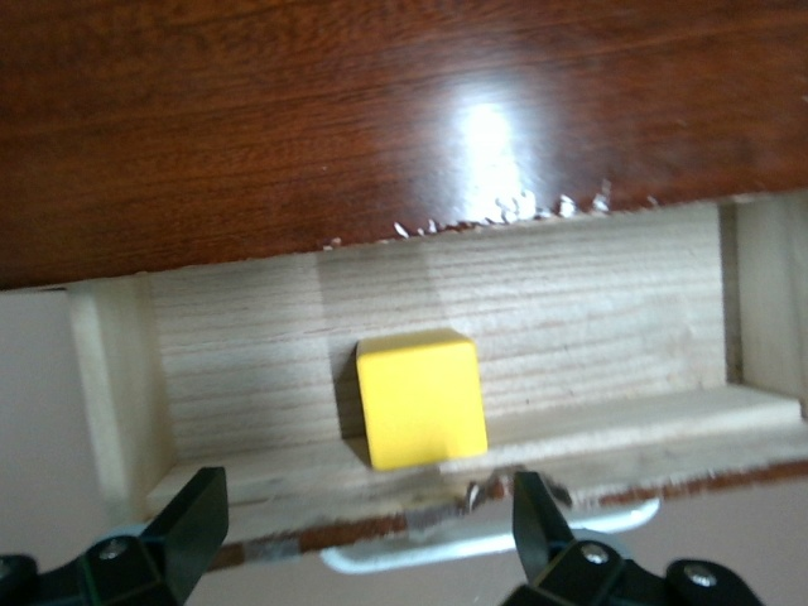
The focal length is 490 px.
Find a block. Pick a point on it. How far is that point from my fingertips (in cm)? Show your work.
Where the fingertips would meet: pixel (375, 482), depth ≈ 16.4 cm
Block: pixel (419, 378), depth ≈ 20.9 cm
Forward = object depth − fingertip depth = 20.9 − 16.4 = 4.5 cm
Right of the fingertips ≈ 1.6 cm
Down from the fingertips ≈ -2.9 cm
Distance = √(forward² + right² + down²) = √(4.5² + 1.6² + (-2.9)²) = 5.6 cm
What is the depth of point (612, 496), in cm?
19.7
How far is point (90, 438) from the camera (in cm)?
24.0
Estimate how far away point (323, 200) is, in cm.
15.7
